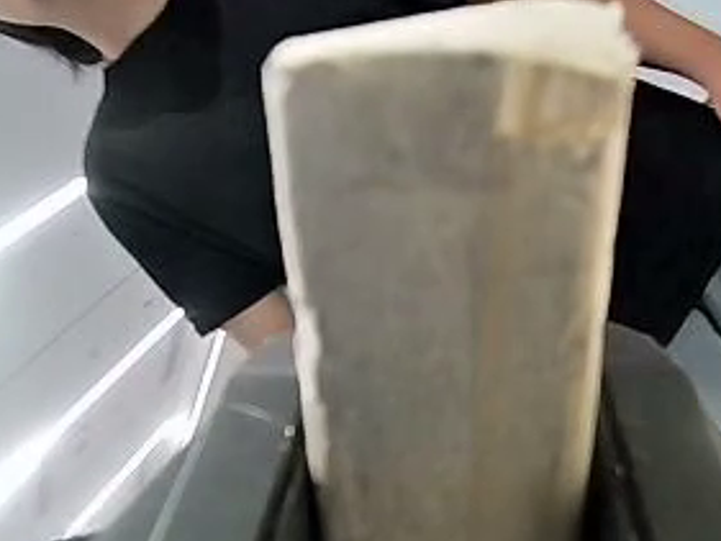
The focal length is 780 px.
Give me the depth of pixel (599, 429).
roughly 6.8 cm

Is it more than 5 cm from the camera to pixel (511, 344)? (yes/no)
yes

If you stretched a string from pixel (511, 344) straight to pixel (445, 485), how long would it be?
roughly 1.4 cm

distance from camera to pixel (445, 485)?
roughly 6.6 cm

